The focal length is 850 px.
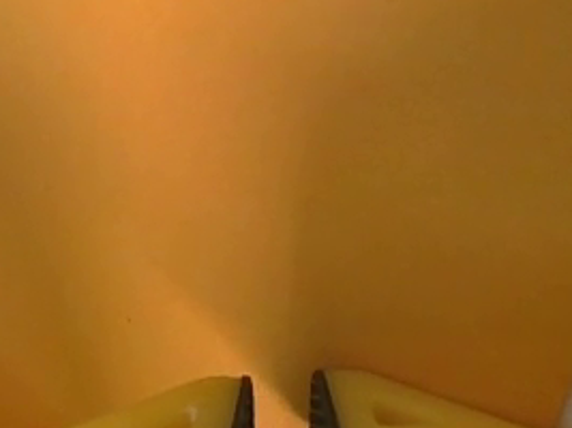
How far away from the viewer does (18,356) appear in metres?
0.137

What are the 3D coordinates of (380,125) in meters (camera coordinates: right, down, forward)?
(0.009, -0.009, 0.081)

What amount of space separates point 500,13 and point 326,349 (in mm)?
41

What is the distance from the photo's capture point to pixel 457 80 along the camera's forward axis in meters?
0.075

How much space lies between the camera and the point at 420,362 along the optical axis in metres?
0.086

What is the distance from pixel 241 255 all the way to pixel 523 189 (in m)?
0.036

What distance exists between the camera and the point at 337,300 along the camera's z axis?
0.297ft

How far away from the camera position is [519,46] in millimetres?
70

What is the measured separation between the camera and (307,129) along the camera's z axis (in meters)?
0.086

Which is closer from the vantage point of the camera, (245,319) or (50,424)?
(245,319)

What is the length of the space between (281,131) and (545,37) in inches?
1.18

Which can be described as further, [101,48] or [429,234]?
[101,48]

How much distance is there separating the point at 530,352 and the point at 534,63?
27mm

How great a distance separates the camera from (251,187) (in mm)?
94

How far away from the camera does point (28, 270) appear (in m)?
0.129

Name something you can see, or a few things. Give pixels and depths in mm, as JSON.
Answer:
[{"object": "sheet", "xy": [288, 97], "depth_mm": 87}]

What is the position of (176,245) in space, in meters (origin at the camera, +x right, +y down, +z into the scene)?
(-0.013, 0.004, 0.105)
